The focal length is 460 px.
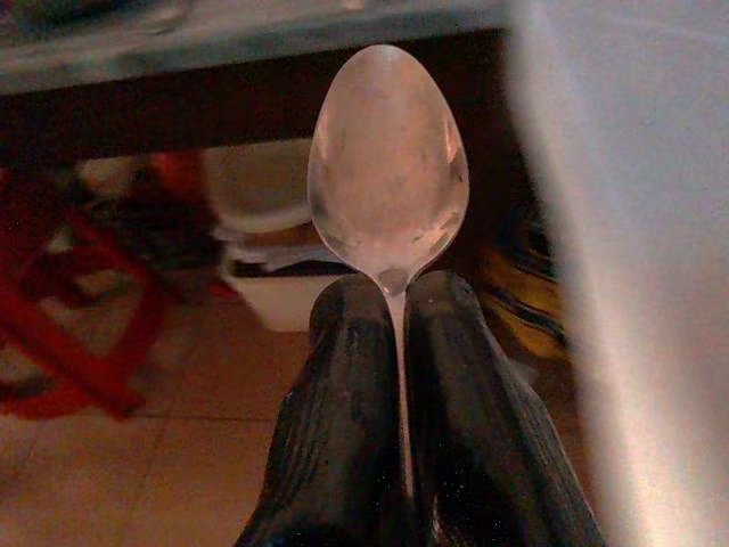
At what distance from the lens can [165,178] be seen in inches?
37.41

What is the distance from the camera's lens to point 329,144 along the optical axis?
123mm

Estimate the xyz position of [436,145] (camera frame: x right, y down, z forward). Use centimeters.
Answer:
(1.9, -3.1, 11.9)

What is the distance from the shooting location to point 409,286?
102 mm

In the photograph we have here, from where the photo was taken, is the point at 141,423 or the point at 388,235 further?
the point at 141,423

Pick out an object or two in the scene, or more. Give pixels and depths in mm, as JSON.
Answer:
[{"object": "spoon", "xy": [387, 171], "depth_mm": 119}]

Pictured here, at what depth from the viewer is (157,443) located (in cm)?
93.5

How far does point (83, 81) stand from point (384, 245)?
1.168ft

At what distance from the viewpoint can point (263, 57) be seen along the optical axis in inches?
12.57

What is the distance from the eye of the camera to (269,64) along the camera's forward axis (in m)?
0.32

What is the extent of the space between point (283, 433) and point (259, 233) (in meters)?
0.83

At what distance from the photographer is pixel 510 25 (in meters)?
0.24

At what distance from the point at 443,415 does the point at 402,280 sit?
5.1 cm

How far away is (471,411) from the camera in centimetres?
6.2

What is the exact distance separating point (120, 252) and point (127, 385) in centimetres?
28.9

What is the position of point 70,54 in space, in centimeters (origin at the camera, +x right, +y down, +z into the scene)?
(-24.3, -17.5, 38.0)

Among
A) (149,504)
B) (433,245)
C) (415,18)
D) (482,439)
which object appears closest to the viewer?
(482,439)

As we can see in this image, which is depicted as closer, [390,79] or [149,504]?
[390,79]
